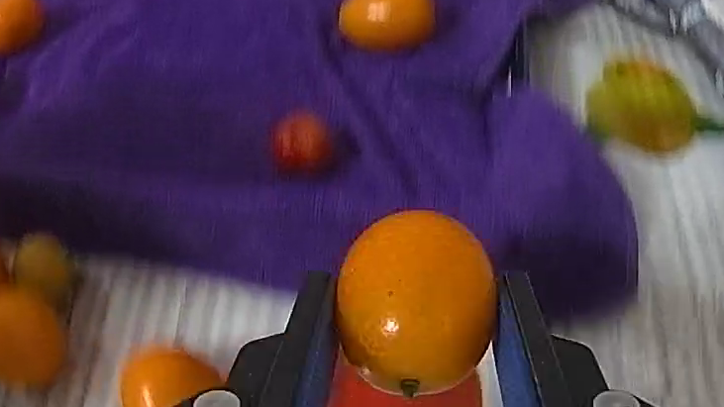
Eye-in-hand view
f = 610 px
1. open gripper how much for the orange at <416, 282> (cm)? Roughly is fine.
about 3 cm
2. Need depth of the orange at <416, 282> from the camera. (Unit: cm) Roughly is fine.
about 10 cm
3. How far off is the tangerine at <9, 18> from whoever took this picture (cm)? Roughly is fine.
about 27 cm
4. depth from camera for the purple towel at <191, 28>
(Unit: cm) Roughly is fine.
about 29 cm
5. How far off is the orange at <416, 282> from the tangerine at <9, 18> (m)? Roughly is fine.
about 0.29 m
